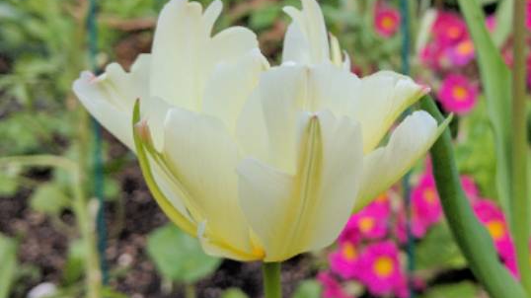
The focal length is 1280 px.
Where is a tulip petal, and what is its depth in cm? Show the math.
Pixel: (304, 187)
Endpoints: (265, 259), (349, 118)
Size in the image = √((349 - 265)² + (259 - 118)²) = 164 px
Real size ≈ 3.9 cm
Distance from the camera = focal length · real size / size in the image = 1280 · 3.9 / 164 = 30.4 cm
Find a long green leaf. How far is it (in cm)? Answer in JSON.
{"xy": [478, 32], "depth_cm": 42.3}
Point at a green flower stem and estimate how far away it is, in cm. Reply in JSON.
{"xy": [523, 156], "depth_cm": 41.5}
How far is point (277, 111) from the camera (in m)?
0.31
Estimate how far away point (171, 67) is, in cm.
32.6
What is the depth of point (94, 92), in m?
0.33
